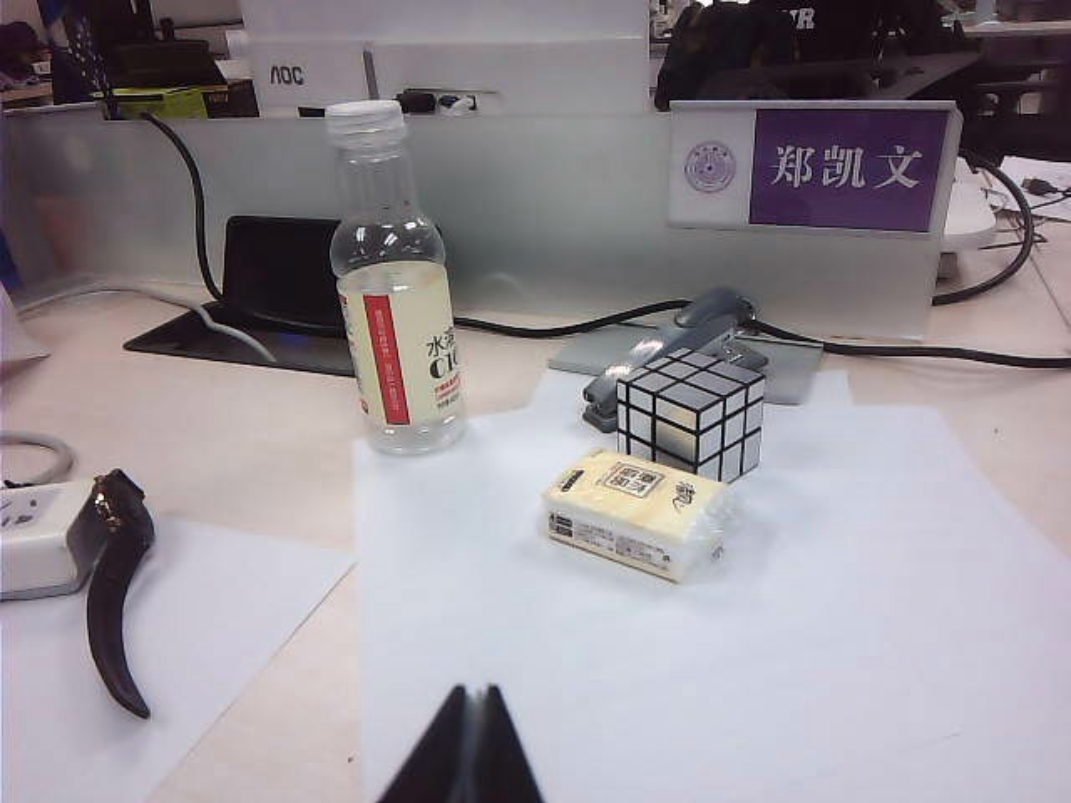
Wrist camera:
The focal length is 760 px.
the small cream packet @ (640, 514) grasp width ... 54 mm
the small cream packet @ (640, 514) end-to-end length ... 87 mm
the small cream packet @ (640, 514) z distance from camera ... 356 mm
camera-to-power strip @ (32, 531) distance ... 367 mm
